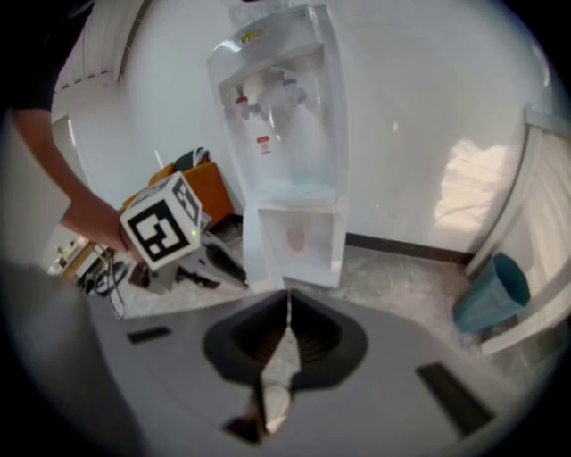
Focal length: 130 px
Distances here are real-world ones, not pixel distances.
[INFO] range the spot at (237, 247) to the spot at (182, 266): 78.3 centimetres
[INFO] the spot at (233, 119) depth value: 26.5 centimetres
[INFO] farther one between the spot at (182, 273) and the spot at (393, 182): the spot at (393, 182)
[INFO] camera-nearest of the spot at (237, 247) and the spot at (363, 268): the spot at (363, 268)
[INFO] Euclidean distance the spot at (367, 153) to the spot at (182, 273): 59.8 centimetres
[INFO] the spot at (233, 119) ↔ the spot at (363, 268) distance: 75.5 centimetres
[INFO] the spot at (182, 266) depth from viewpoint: 11.7 centimetres
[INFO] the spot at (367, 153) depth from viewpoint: 42.1 centimetres
